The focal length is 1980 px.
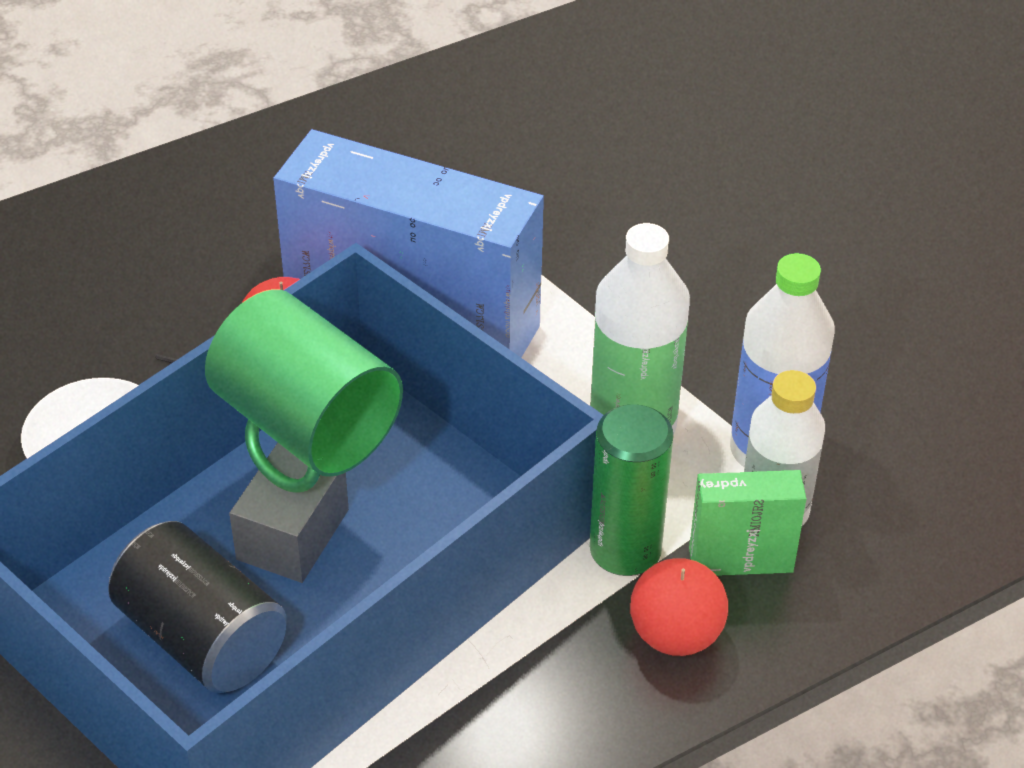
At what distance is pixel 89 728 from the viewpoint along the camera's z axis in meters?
1.324

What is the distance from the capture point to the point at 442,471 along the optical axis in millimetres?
1503

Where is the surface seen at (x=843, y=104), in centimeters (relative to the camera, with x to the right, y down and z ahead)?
(30.5, -25.7, 181.8)

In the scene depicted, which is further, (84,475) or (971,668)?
(971,668)

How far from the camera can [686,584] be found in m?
1.356

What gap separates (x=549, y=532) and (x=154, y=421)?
0.969 feet

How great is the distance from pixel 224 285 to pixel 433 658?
427 mm

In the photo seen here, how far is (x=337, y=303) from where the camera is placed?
1517 mm

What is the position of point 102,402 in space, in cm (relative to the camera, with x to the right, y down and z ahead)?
(-31.8, 1.4, 153.7)

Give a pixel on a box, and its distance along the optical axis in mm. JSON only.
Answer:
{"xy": [747, 521], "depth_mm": 1397}

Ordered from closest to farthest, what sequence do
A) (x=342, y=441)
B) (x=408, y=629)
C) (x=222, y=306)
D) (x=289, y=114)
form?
1. (x=408, y=629)
2. (x=342, y=441)
3. (x=222, y=306)
4. (x=289, y=114)

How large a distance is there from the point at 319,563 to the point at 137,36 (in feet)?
6.573

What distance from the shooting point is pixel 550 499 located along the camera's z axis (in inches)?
54.35

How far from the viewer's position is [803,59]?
1864 mm

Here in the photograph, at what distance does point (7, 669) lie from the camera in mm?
1379

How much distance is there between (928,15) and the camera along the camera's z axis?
1.914 m

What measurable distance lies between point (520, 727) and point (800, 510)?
9.78 inches

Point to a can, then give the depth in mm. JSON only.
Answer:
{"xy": [630, 489], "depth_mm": 1364}
